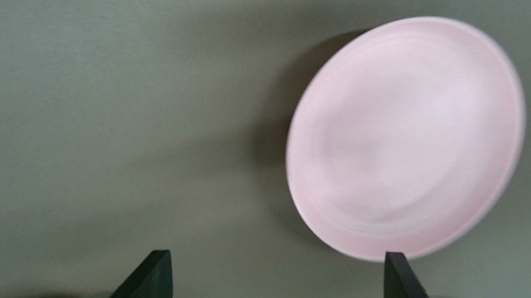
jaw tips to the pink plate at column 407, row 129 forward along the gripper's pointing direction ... 143mm
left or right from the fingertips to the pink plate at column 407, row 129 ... right
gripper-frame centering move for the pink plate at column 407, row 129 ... 98mm to the right, 55mm up
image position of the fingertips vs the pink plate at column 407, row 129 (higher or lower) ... lower
